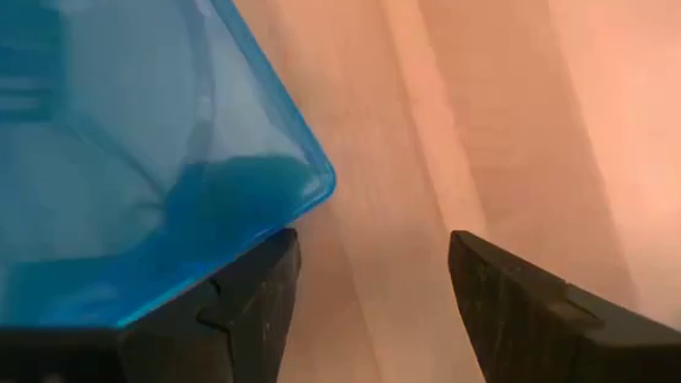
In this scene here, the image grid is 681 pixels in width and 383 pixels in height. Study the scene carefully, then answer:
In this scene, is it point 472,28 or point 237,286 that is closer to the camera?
point 237,286

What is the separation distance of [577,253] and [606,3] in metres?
0.082

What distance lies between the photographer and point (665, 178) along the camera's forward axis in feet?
0.430

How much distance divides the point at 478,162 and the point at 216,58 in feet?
0.252

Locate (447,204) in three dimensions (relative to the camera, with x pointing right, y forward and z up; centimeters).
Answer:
(3.0, 11.2, -0.4)

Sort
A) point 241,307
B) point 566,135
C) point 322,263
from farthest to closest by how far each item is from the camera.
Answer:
1. point 566,135
2. point 322,263
3. point 241,307

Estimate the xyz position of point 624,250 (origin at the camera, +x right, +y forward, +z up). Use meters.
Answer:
(0.088, 0.125, -0.018)

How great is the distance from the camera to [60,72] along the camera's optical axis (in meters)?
0.090

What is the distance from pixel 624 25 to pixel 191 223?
148 millimetres

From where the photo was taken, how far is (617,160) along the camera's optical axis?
0.127 m

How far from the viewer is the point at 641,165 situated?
0.129 meters

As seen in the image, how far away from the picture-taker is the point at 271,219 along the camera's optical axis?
106 mm

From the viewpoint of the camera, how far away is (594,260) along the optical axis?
0.122 metres

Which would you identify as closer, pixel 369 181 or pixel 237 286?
pixel 237 286

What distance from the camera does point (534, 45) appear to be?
122 millimetres

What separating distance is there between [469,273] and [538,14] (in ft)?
0.281

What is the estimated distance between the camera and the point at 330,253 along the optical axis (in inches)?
3.94

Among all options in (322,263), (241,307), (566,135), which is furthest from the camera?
(566,135)

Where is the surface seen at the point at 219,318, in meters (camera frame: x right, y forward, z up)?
(-0.019, 0.062, -0.020)

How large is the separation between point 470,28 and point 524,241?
64mm

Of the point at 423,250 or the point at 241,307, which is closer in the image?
the point at 241,307

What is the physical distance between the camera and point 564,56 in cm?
12.4

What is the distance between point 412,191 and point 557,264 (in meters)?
0.051
